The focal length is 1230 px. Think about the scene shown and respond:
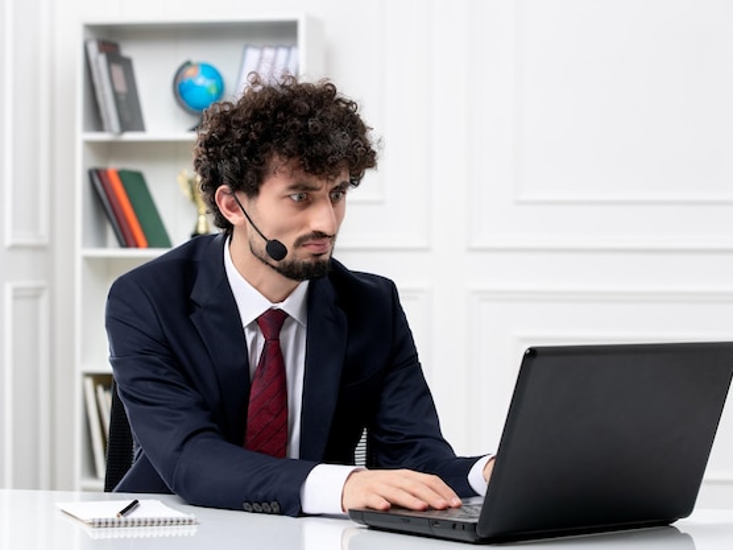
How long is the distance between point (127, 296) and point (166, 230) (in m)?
2.37

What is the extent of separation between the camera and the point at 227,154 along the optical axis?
2.17 metres

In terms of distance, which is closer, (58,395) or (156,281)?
(156,281)

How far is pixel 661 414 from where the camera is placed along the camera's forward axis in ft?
4.89

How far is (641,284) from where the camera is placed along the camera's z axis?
4153 millimetres

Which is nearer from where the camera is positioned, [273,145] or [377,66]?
[273,145]

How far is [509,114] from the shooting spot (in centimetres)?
420

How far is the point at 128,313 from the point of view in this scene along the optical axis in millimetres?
2034

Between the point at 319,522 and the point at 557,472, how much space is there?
0.35 m

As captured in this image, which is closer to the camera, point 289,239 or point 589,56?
point 289,239

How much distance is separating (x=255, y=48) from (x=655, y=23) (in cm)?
135

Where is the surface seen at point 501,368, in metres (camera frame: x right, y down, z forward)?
(0.46, 0.32, 4.21)

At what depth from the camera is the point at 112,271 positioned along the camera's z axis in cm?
447

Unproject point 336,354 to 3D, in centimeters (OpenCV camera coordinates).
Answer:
(-5, 13, 208)

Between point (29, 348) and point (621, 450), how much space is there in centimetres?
326

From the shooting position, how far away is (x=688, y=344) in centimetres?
147

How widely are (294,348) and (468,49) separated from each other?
7.63 ft

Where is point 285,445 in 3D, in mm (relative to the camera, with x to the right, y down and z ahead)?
(-135, 284, 2053)

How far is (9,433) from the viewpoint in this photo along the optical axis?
13.8 ft

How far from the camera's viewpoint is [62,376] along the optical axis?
177 inches

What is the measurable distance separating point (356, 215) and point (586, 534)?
281cm
